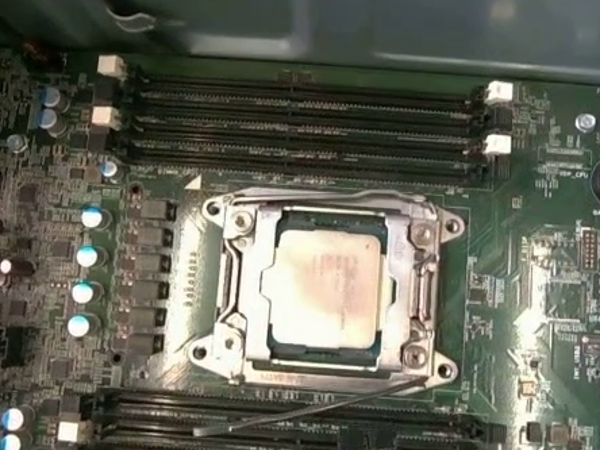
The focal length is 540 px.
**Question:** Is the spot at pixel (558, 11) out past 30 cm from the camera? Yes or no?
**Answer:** no

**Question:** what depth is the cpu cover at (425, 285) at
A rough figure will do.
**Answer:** Approximately 20 cm.

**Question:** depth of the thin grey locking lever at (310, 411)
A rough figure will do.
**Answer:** Around 20 cm.

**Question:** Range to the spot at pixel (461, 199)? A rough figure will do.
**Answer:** Approximately 21 cm.

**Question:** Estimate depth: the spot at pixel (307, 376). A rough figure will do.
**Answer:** It's roughly 20 cm from the lens.

